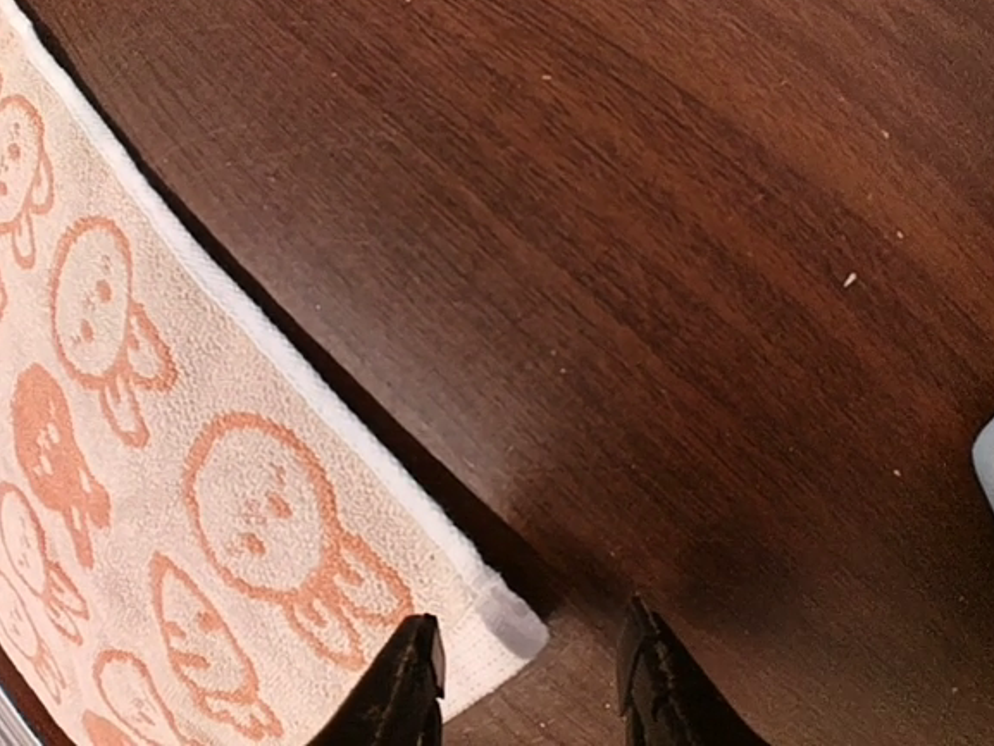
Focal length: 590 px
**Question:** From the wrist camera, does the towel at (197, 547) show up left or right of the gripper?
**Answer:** The towel? left.

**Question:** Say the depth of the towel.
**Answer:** Somewhere near 131 mm.

